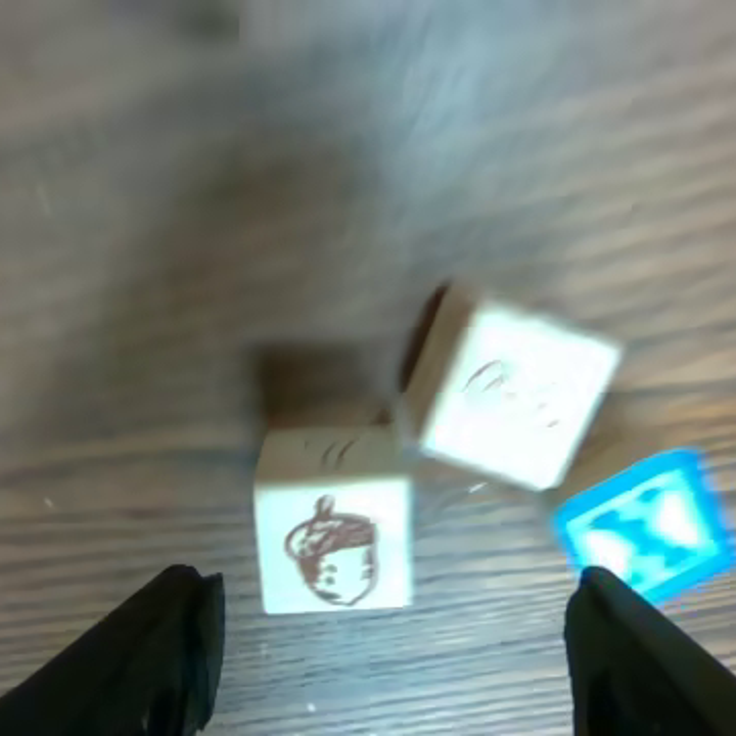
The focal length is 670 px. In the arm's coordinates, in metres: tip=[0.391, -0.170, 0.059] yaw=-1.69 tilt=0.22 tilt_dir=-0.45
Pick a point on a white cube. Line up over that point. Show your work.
White cube: pixel (332, 471)
Going straight down, the gripper lands at: (353, 491)
Error right in the image: about -0.004 m
Error up in the image: about 0.002 m
Image right, in the arm's axes = (cos(yaw), sin(yaw)) = (cos(-1.69), sin(-1.69)) = (-0.119, -0.993)
Image up, in the arm's axes = (-sin(yaw), cos(yaw)) = (0.993, -0.119)
Move = error right * image right + error up * image up = -0.004 * (-0.119, -0.993) + 0.002 * (0.993, -0.119) = (0.002, 0.004) m
Target = tip + move = (0.391, -0.170) + (0.002, 0.004) = (0.393, -0.166) m
Length of the move = sqrt(0.002^2 + 0.004^2) = 0.004 m
Already lined up (within 0.02 m)? 0.004 < 0.02, so yes
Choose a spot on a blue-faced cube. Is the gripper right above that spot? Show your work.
Blue-faced cube: pixel (640, 528)
Going straight down, the gripper lands at: (353, 491)
Error right in the image: about 0.058 m
Error up in the image: about -0.008 m
Image right, in the arm's axes = (cos(yaw), sin(yaw)) = (cos(-1.69), sin(-1.69)) = (-0.119, -0.993)
Image up, in the arm's axes = (-sin(yaw), cos(yaw)) = (0.993, -0.119)
Move = error right * image right + error up * image up = 0.058 * (-0.119, -0.993) + (-0.008) * (0.993, -0.119) = (-0.015, -0.057) m
Target = tip + move = (0.391, -0.170) + (-0.015, -0.057) = (0.376, -0.227) m
Length of the move = sqrt((-0.015)^2 + (-0.057)^2) = 0.059 m
Lined up (within 0.02 m)? 0.059 >= 0.02, so no
